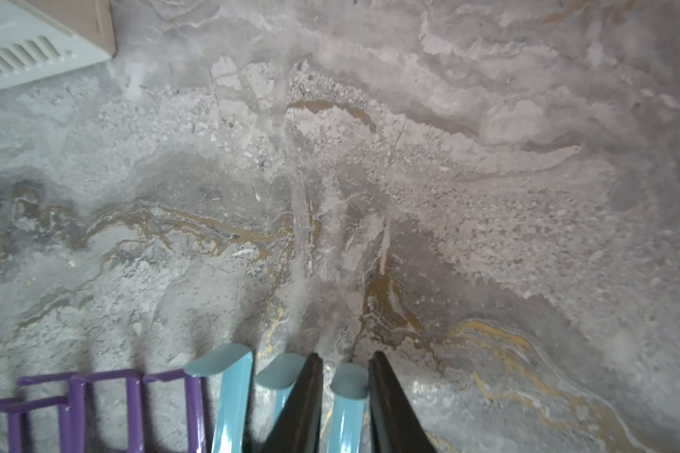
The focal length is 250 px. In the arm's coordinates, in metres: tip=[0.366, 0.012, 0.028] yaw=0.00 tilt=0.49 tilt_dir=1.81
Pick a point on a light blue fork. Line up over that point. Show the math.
Light blue fork: at (346, 404)
Spot straight below the gripper: (355, 343)
Gap right in the picture ~ -0.003 m
Gap up in the picture ~ -0.024 m
Picture right, in the arm's axes = (cos(yaw), sin(yaw)) = (cos(0.00), sin(0.00)) = (1.000, 0.000)
Picture up, in the arm's axes = (-sin(yaw), cos(yaw)) = (0.000, 1.000)
Move = gap right * picture right + gap up * picture up = -0.003 * (1.000, 0.000) + (-0.024) * (0.000, 1.000) = (-0.003, -0.024) m
Target = tip + move = (0.366, 0.012) + (-0.003, -0.024) = (0.363, -0.012) m
Distance to move = sqrt((-0.003)**2 + (-0.024)**2) = 0.024 m
Lined up already (within 0.02 m)? 0.024 >= 0.02, so no
